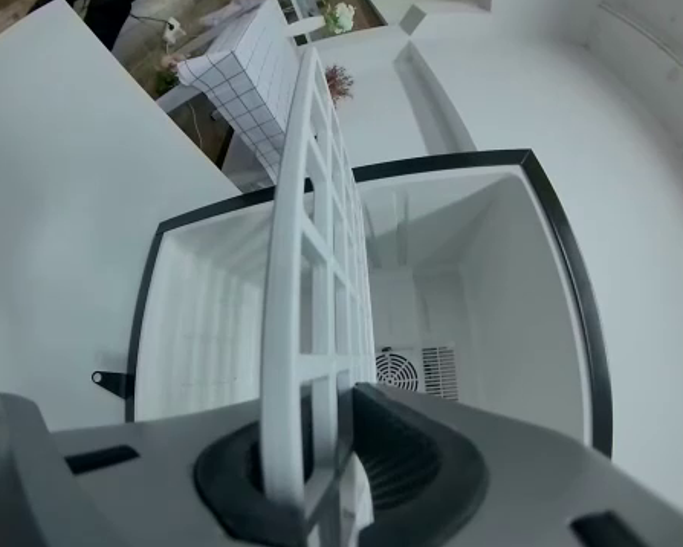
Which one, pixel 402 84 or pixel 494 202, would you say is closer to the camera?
pixel 494 202

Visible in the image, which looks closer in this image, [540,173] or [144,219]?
[540,173]

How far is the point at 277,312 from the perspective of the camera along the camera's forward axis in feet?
0.198

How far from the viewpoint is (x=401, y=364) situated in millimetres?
328

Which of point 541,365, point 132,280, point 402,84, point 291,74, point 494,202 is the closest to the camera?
point 541,365

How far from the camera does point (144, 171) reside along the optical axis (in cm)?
27.9

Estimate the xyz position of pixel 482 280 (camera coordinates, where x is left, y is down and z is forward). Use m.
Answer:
(-0.177, 0.009, 0.264)

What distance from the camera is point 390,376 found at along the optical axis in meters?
0.325

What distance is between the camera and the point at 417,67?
117.7 cm

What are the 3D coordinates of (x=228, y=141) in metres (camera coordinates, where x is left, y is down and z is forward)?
(0.933, -1.091, 1.649)

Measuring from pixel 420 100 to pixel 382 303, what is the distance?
1325 mm

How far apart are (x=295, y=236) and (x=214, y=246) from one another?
0.885ft

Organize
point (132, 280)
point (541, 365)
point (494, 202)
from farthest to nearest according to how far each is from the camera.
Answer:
point (132, 280) > point (494, 202) > point (541, 365)

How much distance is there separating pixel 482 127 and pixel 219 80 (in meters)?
1.048

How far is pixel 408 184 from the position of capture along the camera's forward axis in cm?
20.1

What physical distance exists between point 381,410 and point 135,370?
0.916ft

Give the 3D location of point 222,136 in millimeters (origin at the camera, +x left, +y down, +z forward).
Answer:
(1016, -1167, 1679)

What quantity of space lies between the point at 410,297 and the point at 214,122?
213.2 centimetres

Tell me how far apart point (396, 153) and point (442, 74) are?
0.638 metres

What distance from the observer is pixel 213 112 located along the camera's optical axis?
60.79 inches

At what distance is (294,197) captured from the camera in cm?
6.9

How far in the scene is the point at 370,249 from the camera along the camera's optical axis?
1.022 ft

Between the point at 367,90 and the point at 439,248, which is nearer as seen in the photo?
the point at 439,248
